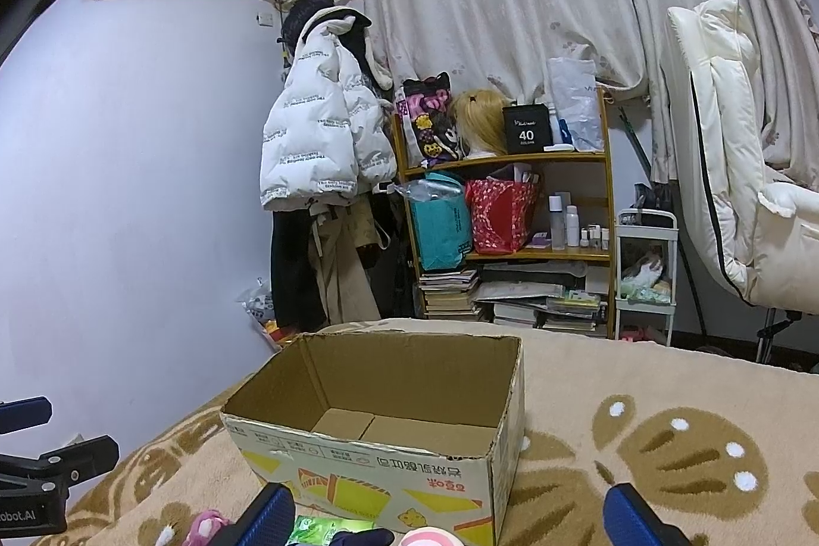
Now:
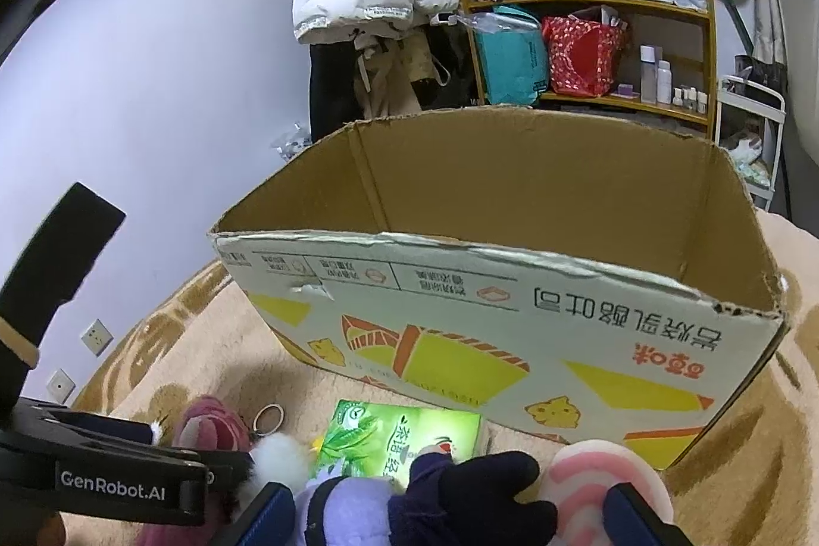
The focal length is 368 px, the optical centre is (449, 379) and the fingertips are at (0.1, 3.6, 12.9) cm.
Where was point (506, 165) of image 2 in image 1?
[396, 367]
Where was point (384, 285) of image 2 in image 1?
[317, 455]
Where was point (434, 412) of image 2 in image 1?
[349, 521]
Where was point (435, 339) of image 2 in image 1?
[345, 481]
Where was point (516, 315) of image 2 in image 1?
[374, 469]
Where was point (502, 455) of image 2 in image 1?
[372, 534]
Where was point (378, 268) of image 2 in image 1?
[314, 447]
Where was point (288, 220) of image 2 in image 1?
[264, 403]
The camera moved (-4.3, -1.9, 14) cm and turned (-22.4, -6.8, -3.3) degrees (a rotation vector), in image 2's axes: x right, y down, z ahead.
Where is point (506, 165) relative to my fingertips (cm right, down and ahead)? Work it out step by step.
Match in image 1: (396, 367)
Lens distortion: too large to triangulate
Depth ~ 20.5 cm
Right of the camera ~ 3.7 cm
Down from the camera ~ -13.8 cm
Offset = (right, down, depth) - fingertips = (3.7, -13.8, 20.5) - (0.1, 3.6, 12.9) = (3.6, -17.4, 7.6) cm
Between the fingers? no
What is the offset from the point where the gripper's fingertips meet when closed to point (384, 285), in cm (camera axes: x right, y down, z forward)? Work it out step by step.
Match in image 1: (317, 455)
Lens distortion: too large to triangulate
Depth ~ 12.6 cm
Right of the camera = (x - centre x) * depth / focal length = (384 - 449) * 12.6 / 368 = -2.2 cm
Down from the camera = (y - centre y) * depth / focal length = (285 - 379) * 12.6 / 368 = -3.2 cm
Offset = (right, down, depth) - fingertips = (-2.2, -3.2, 12.6) - (0.1, 3.6, 12.9) = (-2.3, -6.8, -0.3) cm
Between the fingers? no
